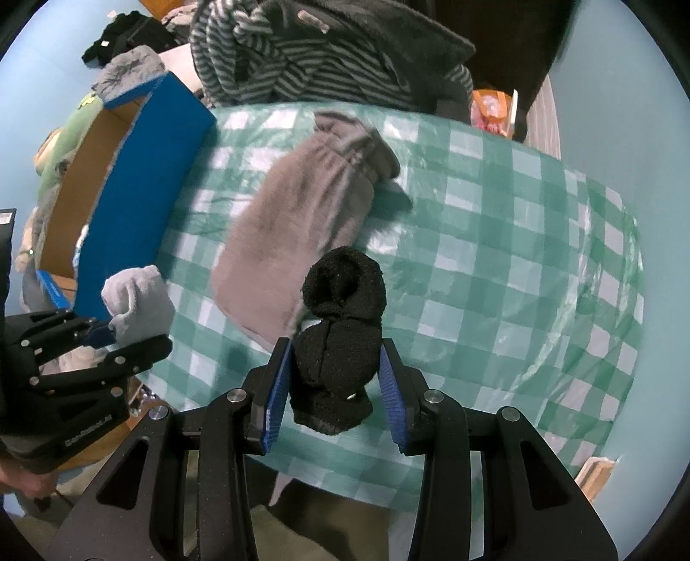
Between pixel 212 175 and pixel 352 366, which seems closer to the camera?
pixel 352 366

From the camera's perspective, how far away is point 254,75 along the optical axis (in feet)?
1.31

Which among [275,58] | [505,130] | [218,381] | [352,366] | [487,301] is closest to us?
[352,366]

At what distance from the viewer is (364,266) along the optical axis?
0.10 m

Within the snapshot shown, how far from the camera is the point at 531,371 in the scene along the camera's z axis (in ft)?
0.58

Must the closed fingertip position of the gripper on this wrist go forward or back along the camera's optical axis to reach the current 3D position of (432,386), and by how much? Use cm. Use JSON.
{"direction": "forward", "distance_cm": 7.0}

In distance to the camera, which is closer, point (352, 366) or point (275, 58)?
point (352, 366)

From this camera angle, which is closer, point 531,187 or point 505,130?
point 531,187

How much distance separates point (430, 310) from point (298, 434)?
6.43 inches

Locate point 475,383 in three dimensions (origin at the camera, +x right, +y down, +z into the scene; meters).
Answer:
(0.120, 0.088, 0.191)

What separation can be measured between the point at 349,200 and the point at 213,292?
15.1 centimetres

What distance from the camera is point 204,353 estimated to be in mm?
249

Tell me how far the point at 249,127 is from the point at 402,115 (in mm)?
184

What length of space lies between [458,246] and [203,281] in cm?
25.4

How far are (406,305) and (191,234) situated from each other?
0.24 m

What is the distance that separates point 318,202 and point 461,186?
0.14 m

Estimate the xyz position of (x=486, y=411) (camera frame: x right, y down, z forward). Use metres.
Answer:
(0.133, 0.115, 0.183)

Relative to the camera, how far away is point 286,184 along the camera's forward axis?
200 mm

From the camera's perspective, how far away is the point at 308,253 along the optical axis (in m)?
0.21

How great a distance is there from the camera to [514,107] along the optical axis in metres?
0.49

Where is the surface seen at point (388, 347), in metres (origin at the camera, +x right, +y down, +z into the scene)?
(0.023, 0.028, 0.107)

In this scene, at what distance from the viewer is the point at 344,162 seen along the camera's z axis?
0.624 feet

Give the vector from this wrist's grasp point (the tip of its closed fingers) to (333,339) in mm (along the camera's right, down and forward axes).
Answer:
(-1, -11, -21)

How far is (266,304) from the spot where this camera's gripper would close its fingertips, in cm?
10.2

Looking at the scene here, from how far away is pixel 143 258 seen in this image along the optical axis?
26.3 centimetres

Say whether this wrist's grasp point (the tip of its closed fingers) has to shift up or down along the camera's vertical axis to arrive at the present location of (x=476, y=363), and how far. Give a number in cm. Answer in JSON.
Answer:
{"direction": "down", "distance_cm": 3.4}

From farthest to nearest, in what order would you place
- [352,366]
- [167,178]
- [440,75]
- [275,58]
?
[275,58] > [440,75] > [167,178] > [352,366]
